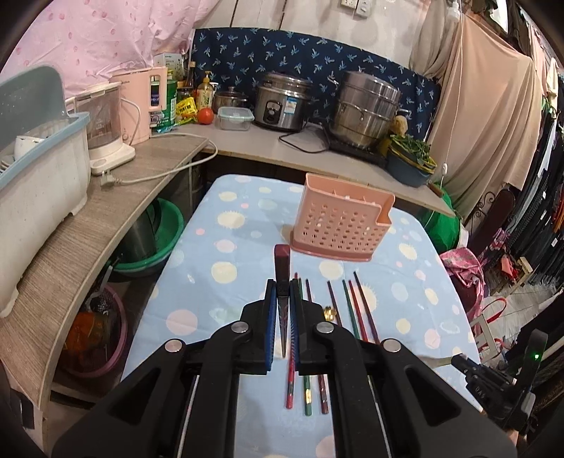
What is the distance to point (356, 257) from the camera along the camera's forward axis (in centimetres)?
44.0

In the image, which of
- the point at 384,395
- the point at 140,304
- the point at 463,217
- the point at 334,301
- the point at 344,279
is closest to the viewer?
the point at 384,395

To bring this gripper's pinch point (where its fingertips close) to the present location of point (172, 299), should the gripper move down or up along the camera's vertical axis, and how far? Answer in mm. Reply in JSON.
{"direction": "down", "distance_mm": 77}

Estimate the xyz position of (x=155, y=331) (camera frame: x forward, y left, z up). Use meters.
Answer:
(0.250, 0.184, -0.150)

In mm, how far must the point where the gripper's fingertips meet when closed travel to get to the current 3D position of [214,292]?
235

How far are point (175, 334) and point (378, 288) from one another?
37.1 cm

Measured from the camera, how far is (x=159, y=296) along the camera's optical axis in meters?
0.29

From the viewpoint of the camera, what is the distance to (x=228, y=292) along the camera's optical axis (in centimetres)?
33.4

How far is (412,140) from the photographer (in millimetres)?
712

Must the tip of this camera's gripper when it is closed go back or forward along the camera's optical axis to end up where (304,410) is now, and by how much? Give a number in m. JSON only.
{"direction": "forward", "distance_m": 0.080}

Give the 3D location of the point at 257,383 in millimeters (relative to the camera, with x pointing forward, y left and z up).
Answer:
(234, 33, -206)

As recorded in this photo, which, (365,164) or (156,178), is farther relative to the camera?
(365,164)

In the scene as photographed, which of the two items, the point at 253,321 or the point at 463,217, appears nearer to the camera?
the point at 253,321

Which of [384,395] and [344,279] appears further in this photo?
[344,279]

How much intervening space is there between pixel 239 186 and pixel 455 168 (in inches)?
52.25

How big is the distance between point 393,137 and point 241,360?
38.88 inches

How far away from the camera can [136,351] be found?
0.22 metres

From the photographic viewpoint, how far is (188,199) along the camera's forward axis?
2.474ft

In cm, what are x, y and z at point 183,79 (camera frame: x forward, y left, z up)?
(88.7, 54.3, 81.8)

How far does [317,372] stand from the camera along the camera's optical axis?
2.60 inches

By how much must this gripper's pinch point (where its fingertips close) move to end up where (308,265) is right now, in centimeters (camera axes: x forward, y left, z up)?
(27.9, -5.0, -3.7)

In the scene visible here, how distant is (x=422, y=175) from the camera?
29.25 inches

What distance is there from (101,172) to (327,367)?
582 mm

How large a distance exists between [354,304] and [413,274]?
201mm

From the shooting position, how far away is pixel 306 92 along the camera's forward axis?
817mm

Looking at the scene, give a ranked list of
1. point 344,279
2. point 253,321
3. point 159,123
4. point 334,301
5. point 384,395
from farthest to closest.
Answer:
point 159,123
point 344,279
point 334,301
point 253,321
point 384,395
